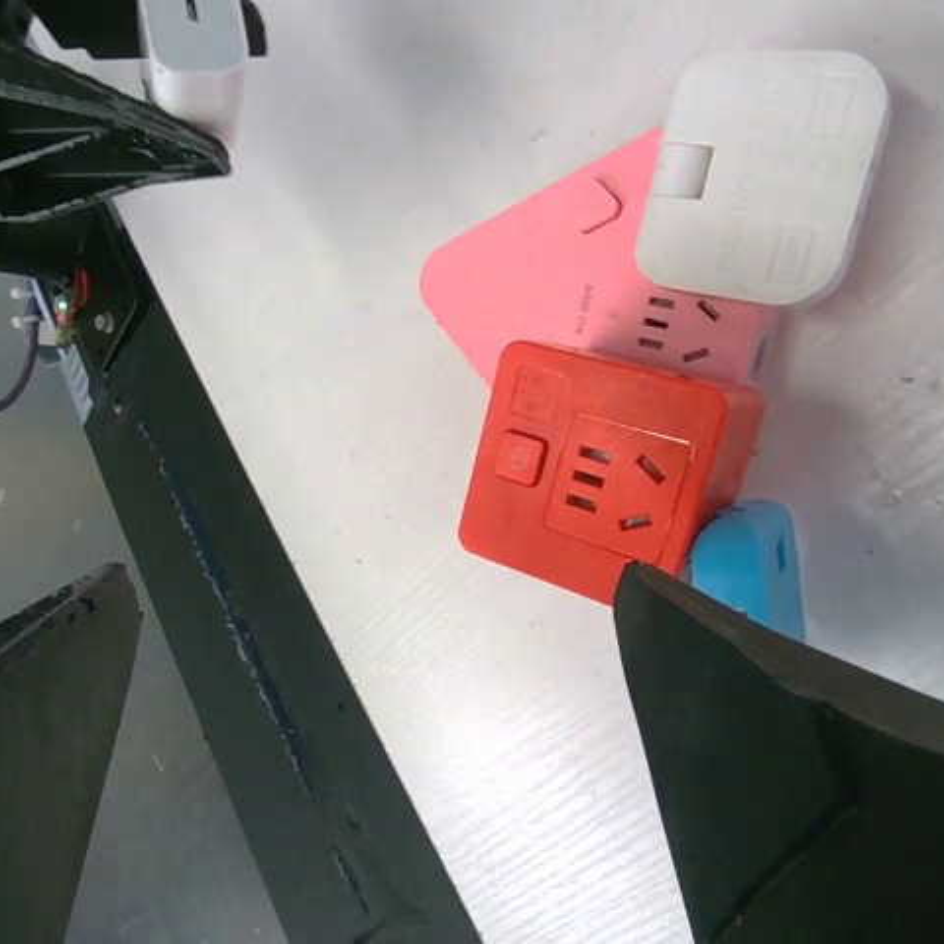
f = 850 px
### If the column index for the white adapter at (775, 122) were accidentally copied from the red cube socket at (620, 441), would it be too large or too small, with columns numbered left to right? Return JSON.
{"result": "too small"}

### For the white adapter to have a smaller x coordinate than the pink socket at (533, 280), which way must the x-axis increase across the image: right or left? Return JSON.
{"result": "left"}

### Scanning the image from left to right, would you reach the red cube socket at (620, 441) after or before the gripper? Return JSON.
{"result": "after"}

